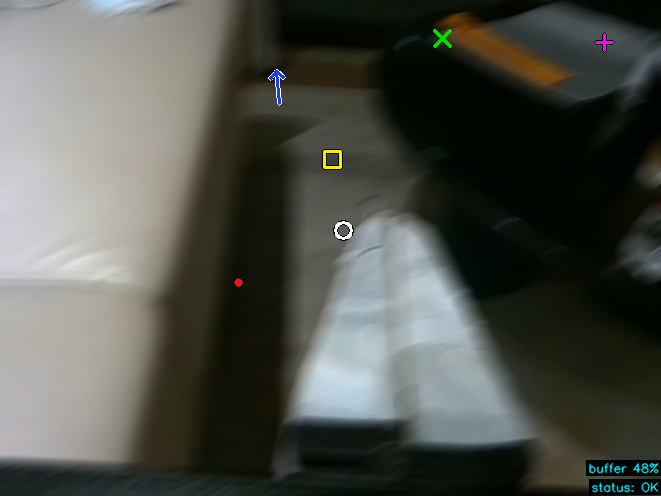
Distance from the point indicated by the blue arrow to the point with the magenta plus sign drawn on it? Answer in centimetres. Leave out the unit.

108.2

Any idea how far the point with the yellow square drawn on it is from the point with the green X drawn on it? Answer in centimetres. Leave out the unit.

51.5

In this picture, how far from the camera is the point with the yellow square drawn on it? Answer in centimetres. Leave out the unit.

128.2

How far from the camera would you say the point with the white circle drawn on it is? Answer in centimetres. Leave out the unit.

107.6

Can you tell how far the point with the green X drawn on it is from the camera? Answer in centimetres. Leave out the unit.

82.8

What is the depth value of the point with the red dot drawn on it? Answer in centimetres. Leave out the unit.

94.6

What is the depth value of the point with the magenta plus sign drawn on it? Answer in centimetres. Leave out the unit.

89.6

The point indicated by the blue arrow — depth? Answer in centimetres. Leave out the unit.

163.7

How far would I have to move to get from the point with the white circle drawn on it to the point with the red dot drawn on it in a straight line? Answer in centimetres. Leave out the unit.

28.4

